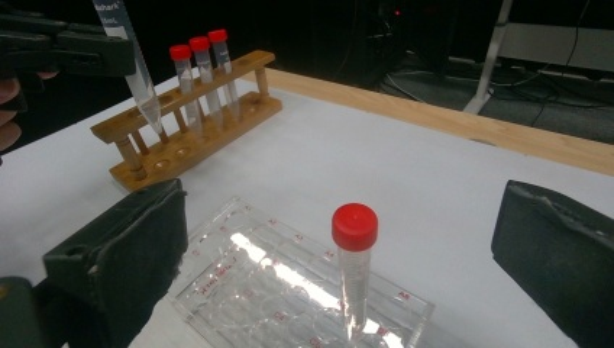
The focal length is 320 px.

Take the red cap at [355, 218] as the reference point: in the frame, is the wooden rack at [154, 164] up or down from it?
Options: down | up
up
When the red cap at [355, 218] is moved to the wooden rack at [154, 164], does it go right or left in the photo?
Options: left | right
left
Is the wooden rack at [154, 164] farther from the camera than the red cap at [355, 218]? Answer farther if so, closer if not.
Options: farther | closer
farther
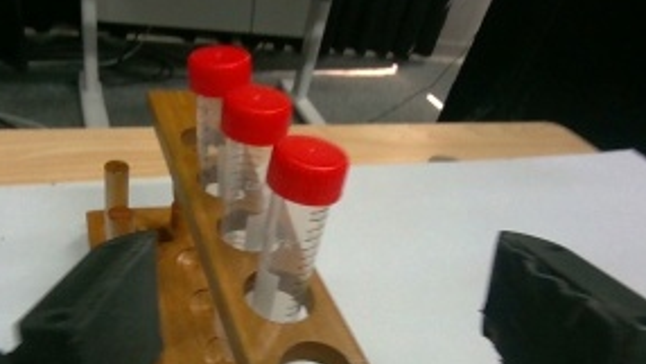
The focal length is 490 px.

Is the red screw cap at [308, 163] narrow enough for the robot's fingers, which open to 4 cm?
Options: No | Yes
Yes
